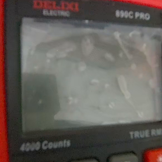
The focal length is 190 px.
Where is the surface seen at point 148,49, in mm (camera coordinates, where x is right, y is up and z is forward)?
(26, 11, 69)

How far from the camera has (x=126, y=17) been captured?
68mm

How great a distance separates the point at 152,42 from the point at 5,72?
2.09 inches

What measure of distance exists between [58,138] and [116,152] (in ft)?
0.069

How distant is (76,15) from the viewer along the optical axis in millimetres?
66

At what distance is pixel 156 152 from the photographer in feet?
0.213

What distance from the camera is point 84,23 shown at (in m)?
0.066

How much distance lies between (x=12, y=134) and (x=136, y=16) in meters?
0.057

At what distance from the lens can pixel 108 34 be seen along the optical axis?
67mm

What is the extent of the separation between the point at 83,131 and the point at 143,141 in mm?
22

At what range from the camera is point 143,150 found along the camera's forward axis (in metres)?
0.065

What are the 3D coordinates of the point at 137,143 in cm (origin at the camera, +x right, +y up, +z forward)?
(2.1, -2.1, 6.5)

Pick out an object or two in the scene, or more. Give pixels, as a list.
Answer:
- red multimeter (85, 75)

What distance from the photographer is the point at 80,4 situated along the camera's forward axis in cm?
6.6

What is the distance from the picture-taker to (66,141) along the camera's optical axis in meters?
0.062
